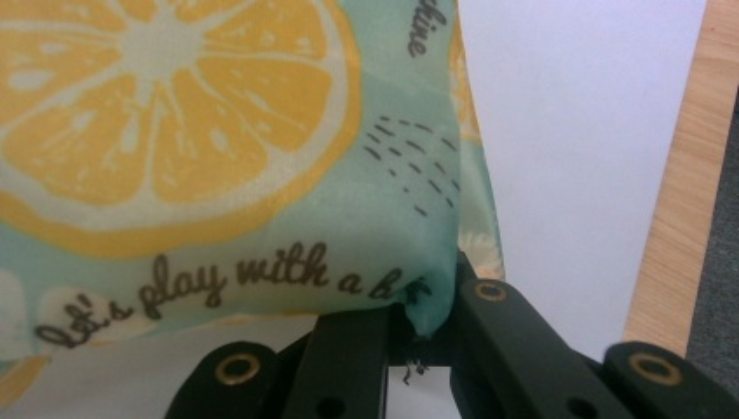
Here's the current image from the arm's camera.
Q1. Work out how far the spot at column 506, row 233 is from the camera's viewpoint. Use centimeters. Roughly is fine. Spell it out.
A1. Eighteen centimetres

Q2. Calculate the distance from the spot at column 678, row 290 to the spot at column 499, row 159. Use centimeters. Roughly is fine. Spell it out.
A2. Eleven centimetres

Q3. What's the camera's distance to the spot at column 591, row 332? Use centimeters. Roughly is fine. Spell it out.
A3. Seventeen centimetres

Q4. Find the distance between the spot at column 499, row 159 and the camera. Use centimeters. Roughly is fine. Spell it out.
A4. Nineteen centimetres

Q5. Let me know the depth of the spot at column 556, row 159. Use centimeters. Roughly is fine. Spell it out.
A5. Nineteen centimetres

